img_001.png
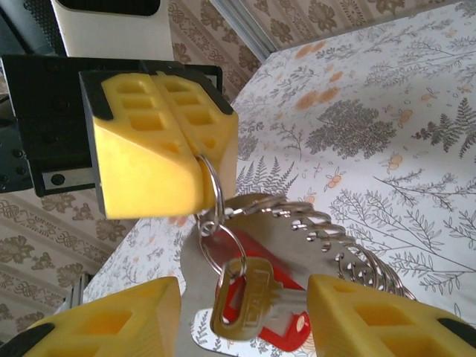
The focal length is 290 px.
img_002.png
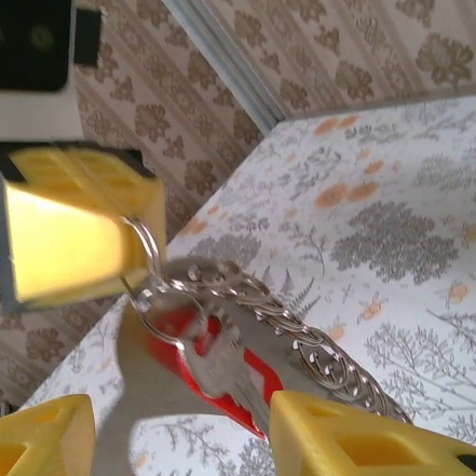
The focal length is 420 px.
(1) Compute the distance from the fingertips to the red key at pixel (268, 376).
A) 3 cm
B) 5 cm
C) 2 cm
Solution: A) 3 cm
